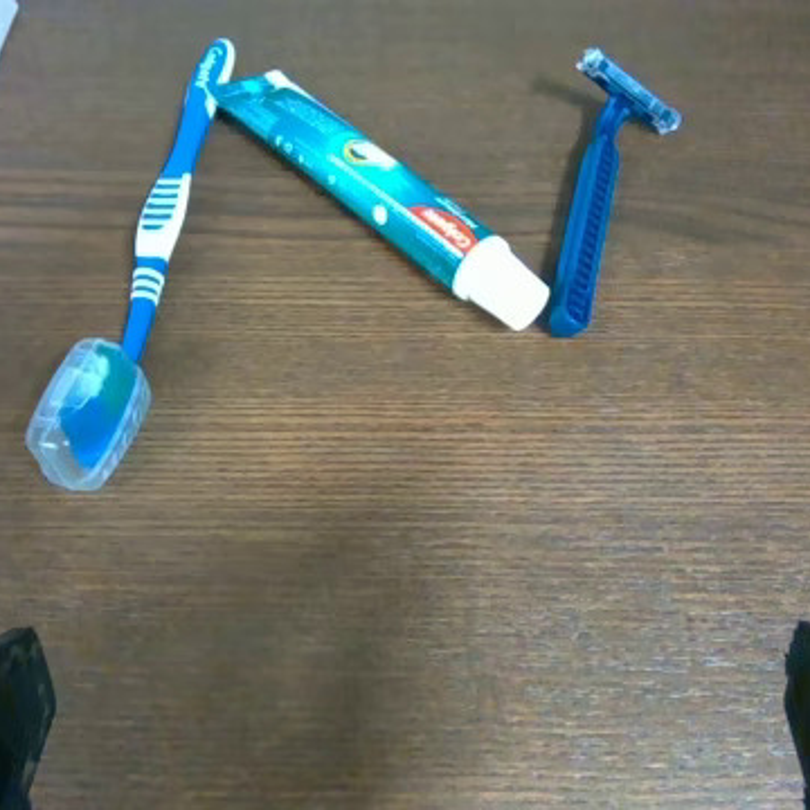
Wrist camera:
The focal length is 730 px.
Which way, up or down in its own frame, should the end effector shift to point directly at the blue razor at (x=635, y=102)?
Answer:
up
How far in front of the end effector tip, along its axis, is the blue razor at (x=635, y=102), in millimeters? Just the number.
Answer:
217
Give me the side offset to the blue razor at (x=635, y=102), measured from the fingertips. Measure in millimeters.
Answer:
right by 85
